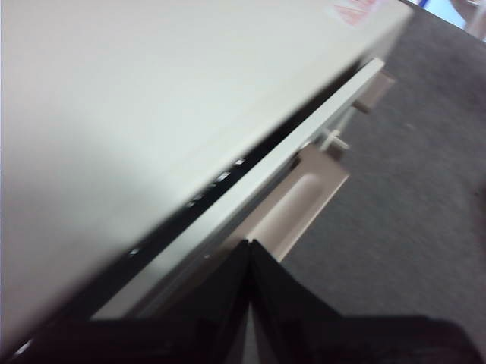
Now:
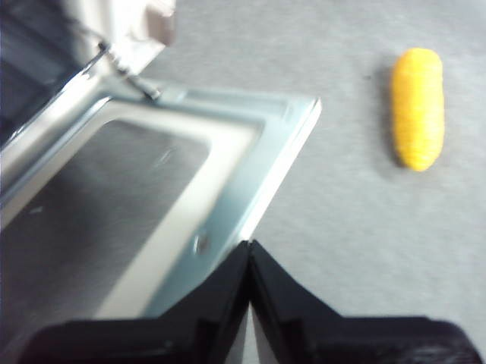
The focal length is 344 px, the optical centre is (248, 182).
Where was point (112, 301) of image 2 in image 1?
hidden
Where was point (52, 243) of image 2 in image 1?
hidden
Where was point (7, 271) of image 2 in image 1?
hidden
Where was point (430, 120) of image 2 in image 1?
out of view
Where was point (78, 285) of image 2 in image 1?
hidden
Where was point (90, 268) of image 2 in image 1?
hidden
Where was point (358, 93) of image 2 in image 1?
[470, 207]
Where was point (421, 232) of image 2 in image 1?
out of view
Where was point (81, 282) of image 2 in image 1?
hidden
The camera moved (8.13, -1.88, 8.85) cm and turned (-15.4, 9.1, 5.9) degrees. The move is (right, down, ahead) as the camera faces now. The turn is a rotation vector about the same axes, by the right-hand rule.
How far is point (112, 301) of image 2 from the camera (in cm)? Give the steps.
Match in image 1: hidden, so can't triangulate
Estimated depth: about 19.7 cm
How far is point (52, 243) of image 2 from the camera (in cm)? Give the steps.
Match in image 1: hidden, so can't triangulate
Estimated depth: about 24.0 cm
